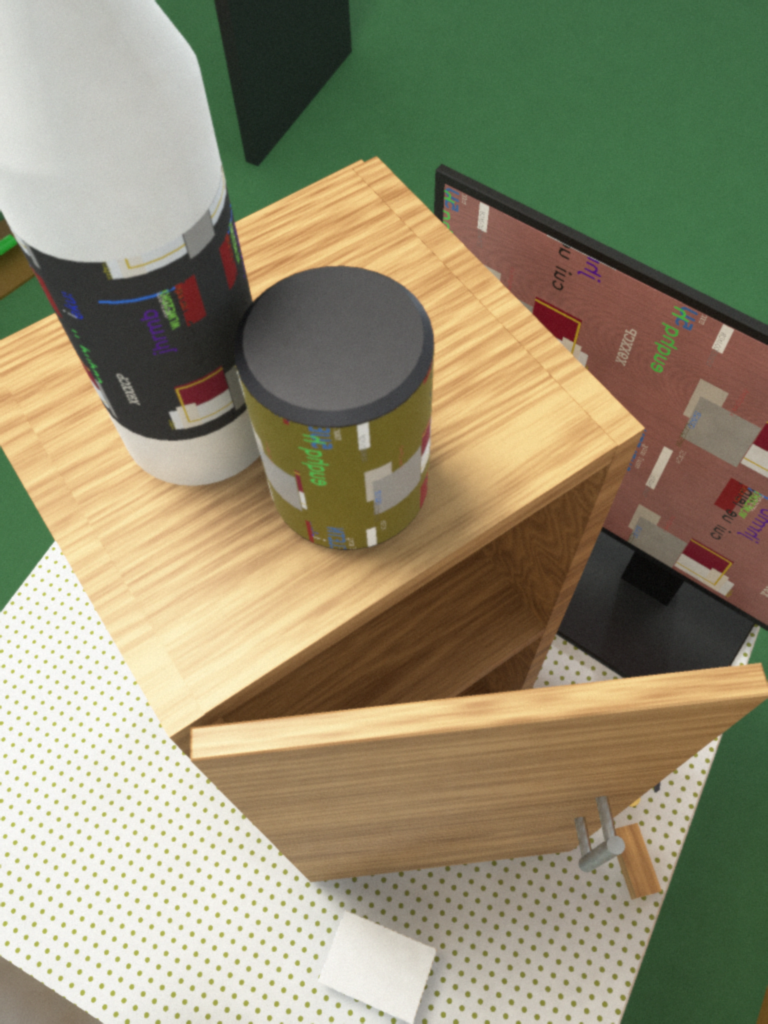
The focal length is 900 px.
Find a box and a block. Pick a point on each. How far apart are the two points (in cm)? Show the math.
Box: at (378, 966), depth ~ 76.3 cm
Block: at (636, 863), depth ~ 81.3 cm
Offset across the image ~ 24.2 cm
Depth offset = 81.3 - 76.3 = 5.0 cm
Distance = sqrt(offset across the image**2 + depth offset**2) = sqrt(24.2**2 + 5.0**2) = 24.7 cm
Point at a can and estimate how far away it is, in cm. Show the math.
Location: (340, 402)
Edges: (247, 408), (431, 408)
Span in pixels = 431 - 247 = 184 px
True span ~ 7.0 cm
Distance from the camera = focal length * true span / span in pixels = 900 * 7.0 / 184 = 34.2 cm
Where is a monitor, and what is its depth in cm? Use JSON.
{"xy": [681, 453], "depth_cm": 71.5}
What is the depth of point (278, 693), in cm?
63.9
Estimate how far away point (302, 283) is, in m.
0.340
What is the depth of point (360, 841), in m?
0.628
